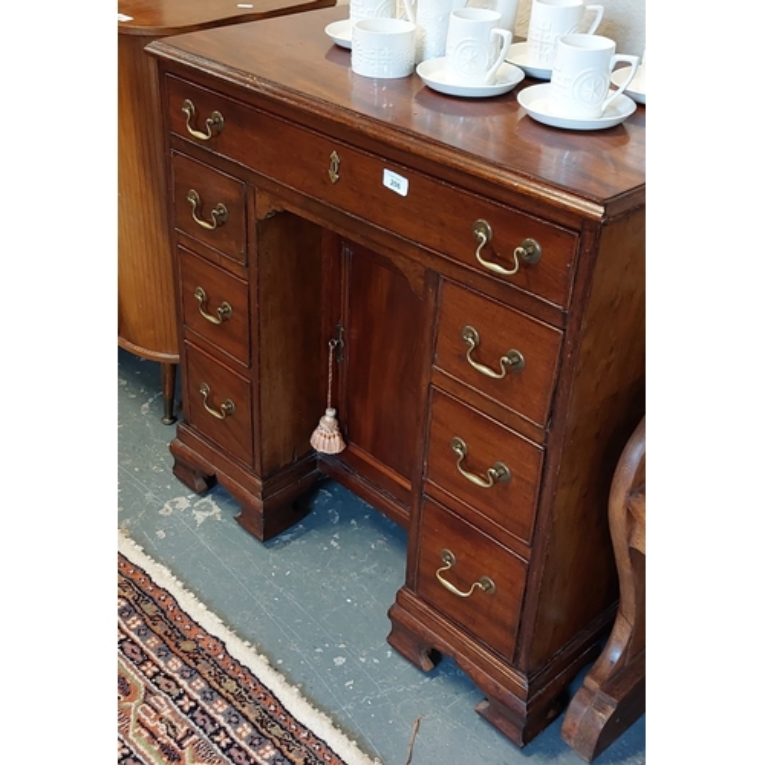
Which object, the red tassel at (328, 421) or the white mug at (586, 75), has more distance to the camera? Answer in a sentence.
Answer:
The red tassel is further away.
Tell me the distance between the camera and the white saucer at (572, 123). Answer in a sentence.
Answer:
That's 5.4 ft.
The red tassel at (328, 421) length? Answer in a sentence.
Answer:
That's around 0.6 ft.
need width of the white mug at (586, 75)
Answer in a sentence.
Answer:
My estimate is 0.3 ft.
Give an estimate of the distance between the white saucer at (572, 123) and the white mug at (586, 75). Tell me briefly.
Answer:
Just about 0.2 ft.
Length of the white saucer at (572, 123) (longest side)? Tell me briefly.
Answer:
0.5 ft or so.
camera to the drawer front at (377, 196) distance pls
Answer in a sentence.
Answer:
It's roughly 5.8 ft from the lens.
